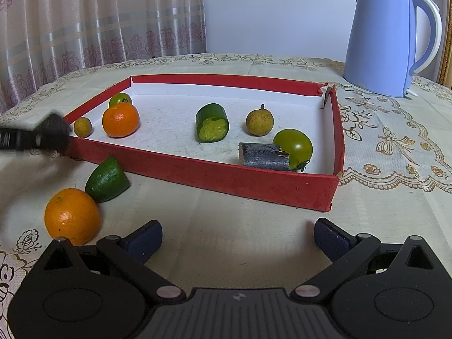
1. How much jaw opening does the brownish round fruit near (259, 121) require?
3.1 centimeters.
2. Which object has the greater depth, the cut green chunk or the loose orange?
The cut green chunk.
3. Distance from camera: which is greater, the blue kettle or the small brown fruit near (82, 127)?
The blue kettle.
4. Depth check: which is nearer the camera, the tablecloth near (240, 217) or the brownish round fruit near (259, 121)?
The tablecloth.
